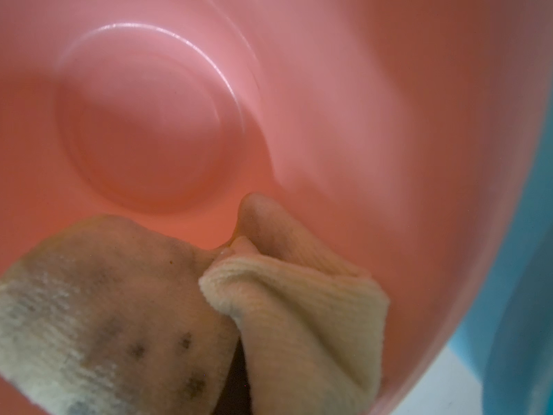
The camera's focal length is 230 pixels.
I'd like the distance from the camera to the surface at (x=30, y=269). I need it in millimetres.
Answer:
Roughly 64 mm.
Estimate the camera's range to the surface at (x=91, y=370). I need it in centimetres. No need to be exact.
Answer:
It's 6 cm away.
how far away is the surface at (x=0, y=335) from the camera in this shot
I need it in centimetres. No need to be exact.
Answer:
It's 6 cm away.
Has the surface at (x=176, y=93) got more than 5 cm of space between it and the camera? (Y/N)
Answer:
Y
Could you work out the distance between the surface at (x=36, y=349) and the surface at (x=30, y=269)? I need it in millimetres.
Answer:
Around 21 mm, point to point.
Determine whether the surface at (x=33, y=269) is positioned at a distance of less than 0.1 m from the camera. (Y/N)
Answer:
Y
